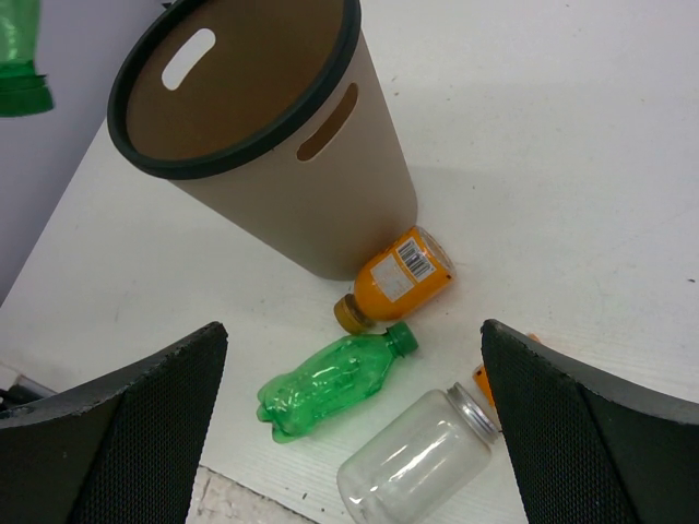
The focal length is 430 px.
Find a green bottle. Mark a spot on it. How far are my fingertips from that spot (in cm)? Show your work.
Where the fingertips would meet: pixel (354, 320), depth ≈ 14.9 cm
Green bottle: pixel (345, 371), depth ≈ 39.2 cm
Forward = object depth − fingertip depth = 39.2 − 14.9 = 24.3 cm
Right of the fingertips ≈ -1.0 cm
Down from the fingertips ≈ 7.6 cm
Distance = √(forward² + right² + down²) = √(24.3² + (-1.0)² + 7.6²) = 25.5 cm
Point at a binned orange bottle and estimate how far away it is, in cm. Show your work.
Pixel: (413, 270)
Edges: (370, 260), (410, 311)
Size in pixels = √((410 − 370)² + (311 − 260)²) = 65 px
Real size ≈ 6.1 cm
Distance = focal length × real size ÷ size in pixels = 430 × 6.1 ÷ 65 = 40.4 cm
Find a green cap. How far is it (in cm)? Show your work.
Pixel: (404, 341)
Edges: (395, 325), (409, 352)
Size in pixels = √((409 − 395)² + (352 − 325)²) = 30 px
Real size ≈ 2.8 cm
Distance = focal length × real size ÷ size in pixels = 430 × 2.8 ÷ 30 = 40.1 cm
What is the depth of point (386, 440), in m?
0.346
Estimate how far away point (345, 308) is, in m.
0.417
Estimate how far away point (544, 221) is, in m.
0.423
